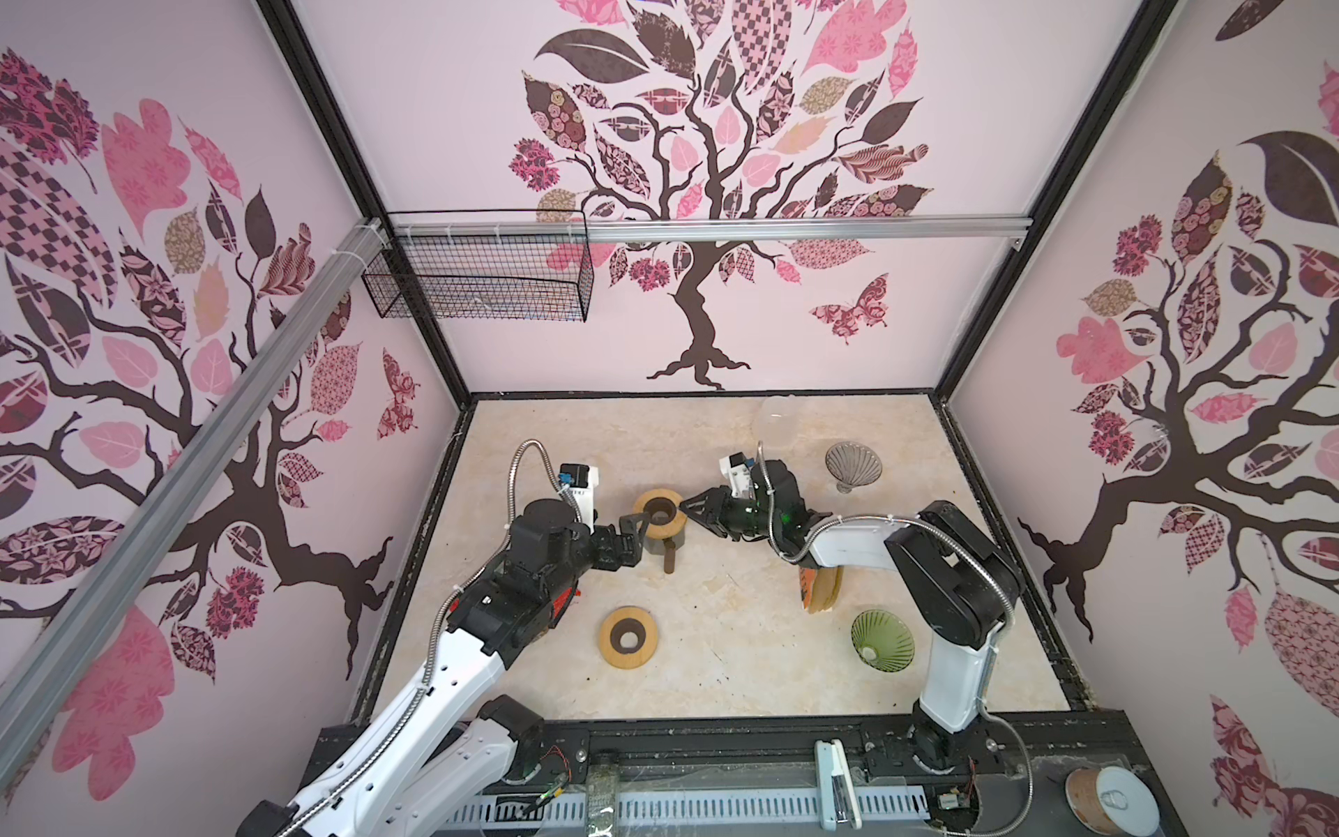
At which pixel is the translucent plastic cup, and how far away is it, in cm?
(778, 419), 115.3 cm
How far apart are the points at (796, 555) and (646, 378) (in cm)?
65.5
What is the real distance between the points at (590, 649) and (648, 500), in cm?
26.8
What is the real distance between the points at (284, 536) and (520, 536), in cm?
43.5
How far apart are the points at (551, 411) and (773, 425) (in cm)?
52.2
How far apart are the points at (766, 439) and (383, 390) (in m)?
0.783
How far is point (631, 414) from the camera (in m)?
1.200
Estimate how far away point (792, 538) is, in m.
0.736
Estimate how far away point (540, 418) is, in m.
1.194
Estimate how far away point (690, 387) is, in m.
1.256
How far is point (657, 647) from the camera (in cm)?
84.8
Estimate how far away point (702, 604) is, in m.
0.903
